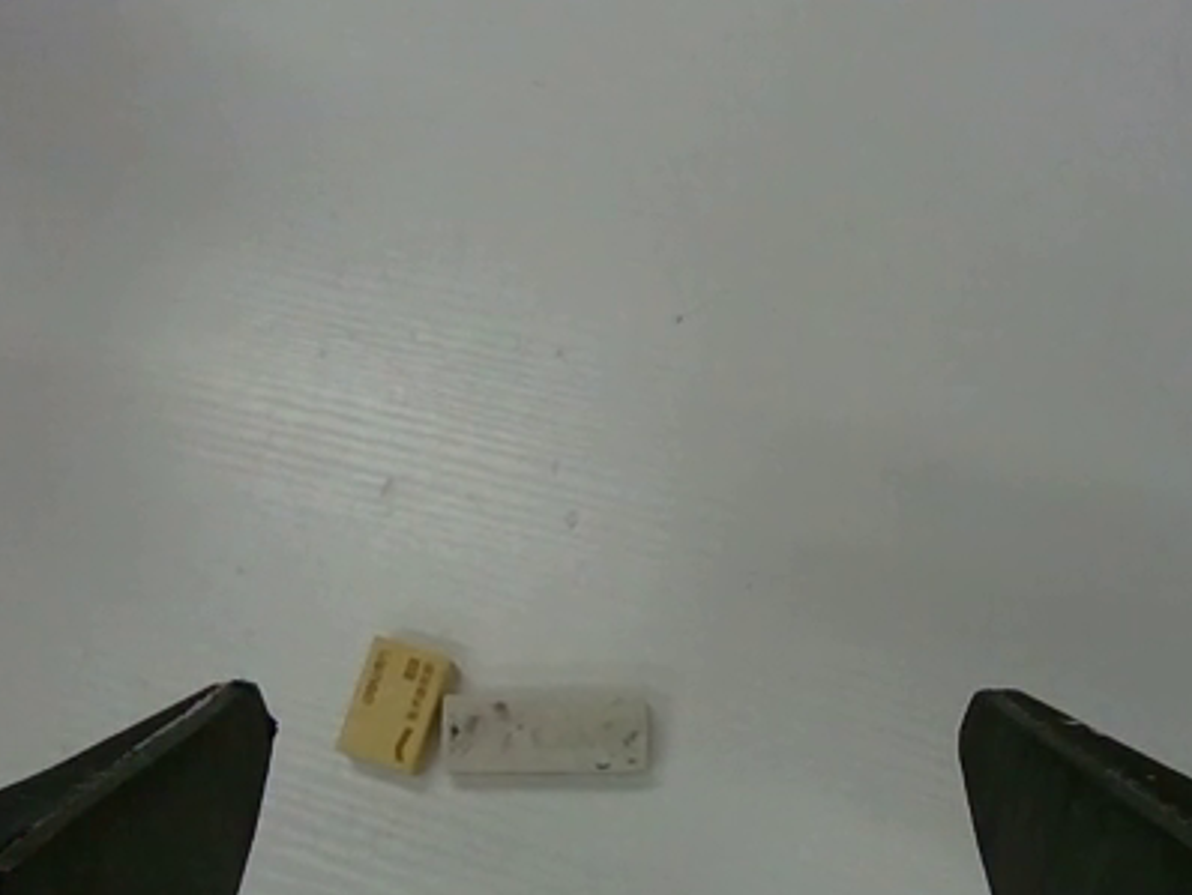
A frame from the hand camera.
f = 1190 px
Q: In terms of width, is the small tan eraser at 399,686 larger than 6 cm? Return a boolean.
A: false
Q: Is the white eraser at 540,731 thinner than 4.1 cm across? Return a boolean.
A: true
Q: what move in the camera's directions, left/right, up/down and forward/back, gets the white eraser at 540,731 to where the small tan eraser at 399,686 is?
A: left 3.7 cm, then up 1.1 cm, then forward 0.2 cm
